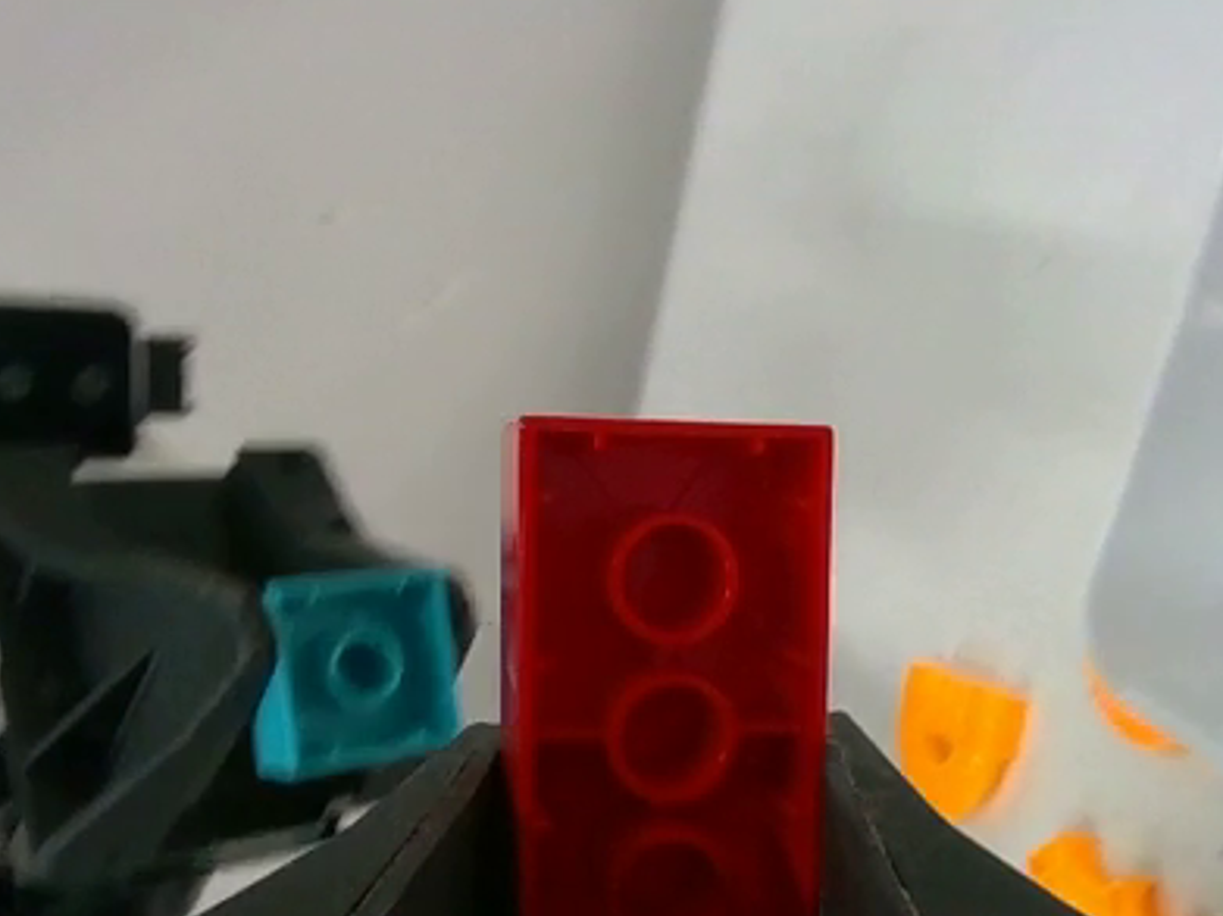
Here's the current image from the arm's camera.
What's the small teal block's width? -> approx. 3.3 cm
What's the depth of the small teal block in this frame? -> approx. 22.1 cm
